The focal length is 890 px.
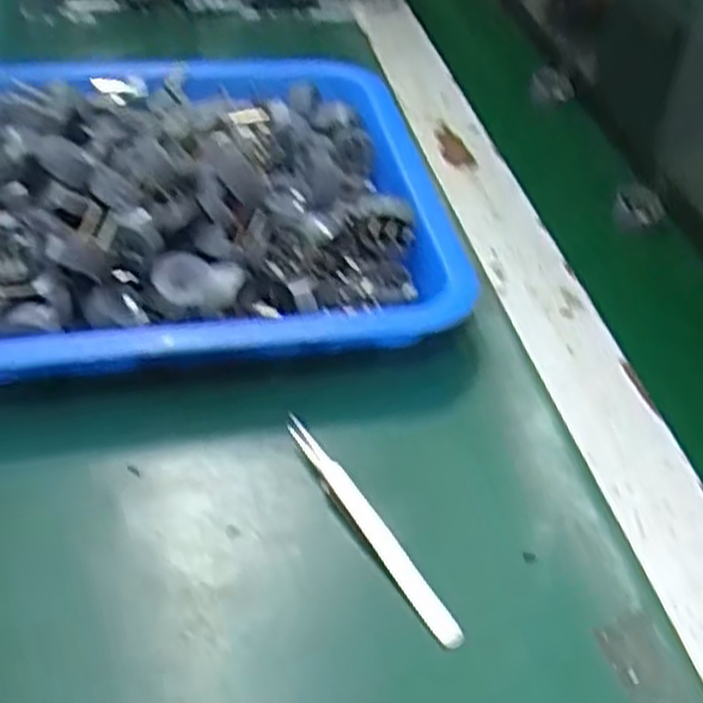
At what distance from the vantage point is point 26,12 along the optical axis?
727mm

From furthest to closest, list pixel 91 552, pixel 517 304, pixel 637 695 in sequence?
pixel 517 304
pixel 91 552
pixel 637 695

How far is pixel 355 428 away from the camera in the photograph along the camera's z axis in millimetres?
384

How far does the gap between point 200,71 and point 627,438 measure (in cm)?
35.3

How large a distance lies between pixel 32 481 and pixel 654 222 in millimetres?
379

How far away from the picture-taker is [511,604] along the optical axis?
0.32m

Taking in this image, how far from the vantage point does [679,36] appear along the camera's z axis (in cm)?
114.5

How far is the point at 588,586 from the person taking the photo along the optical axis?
0.32m

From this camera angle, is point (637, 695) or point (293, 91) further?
point (293, 91)

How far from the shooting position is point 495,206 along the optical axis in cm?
51.5

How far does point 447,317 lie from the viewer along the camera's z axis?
0.40m

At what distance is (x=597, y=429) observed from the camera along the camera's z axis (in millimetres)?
385

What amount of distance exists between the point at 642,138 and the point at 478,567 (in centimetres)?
111.8

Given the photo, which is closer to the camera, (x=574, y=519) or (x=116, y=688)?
(x=116, y=688)

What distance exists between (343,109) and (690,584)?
34.3cm

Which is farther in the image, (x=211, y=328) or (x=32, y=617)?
(x=211, y=328)

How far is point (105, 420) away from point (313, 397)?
8.9 cm

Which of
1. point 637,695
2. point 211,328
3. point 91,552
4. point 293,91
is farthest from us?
point 293,91

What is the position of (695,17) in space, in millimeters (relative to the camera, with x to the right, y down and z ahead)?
(428, -416, 1108)

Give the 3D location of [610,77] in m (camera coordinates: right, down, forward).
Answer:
(0.371, -0.392, 1.277)

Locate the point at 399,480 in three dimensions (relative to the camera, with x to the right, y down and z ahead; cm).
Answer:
(2.0, 5.3, 36.4)

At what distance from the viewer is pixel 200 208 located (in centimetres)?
41.4

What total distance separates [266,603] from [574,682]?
0.363 feet
